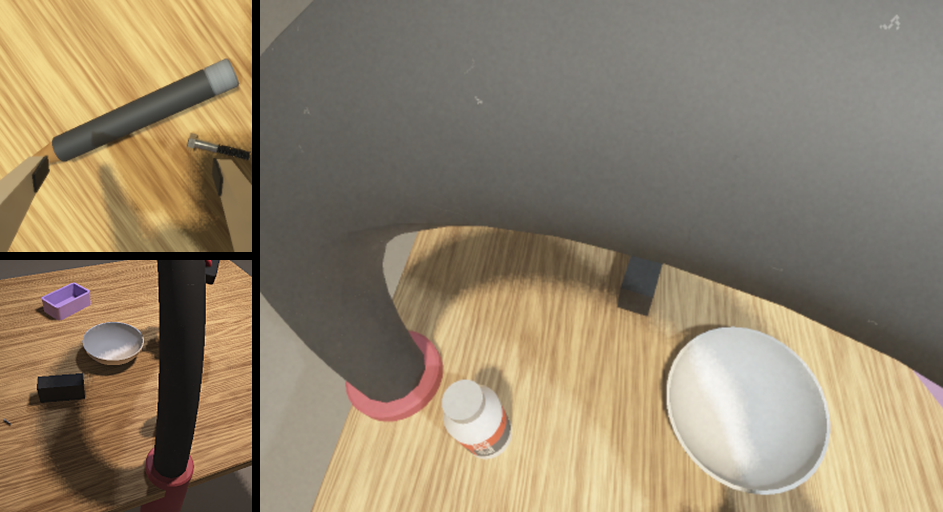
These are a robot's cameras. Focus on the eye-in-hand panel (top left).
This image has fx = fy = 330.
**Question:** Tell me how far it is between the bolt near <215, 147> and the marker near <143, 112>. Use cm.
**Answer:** Somewhere around 4.9 centimeters.

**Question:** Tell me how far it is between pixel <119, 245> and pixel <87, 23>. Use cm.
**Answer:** Somewhere around 14.7 centimeters.

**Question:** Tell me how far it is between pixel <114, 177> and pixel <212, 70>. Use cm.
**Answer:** Somewhere around 9.4 centimeters.

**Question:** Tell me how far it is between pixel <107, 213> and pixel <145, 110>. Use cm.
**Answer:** Somewhere around 7.9 centimeters.

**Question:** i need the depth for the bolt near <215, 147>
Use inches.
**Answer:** Approximately 7.6 inches.

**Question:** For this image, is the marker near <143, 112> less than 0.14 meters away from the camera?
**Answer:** no

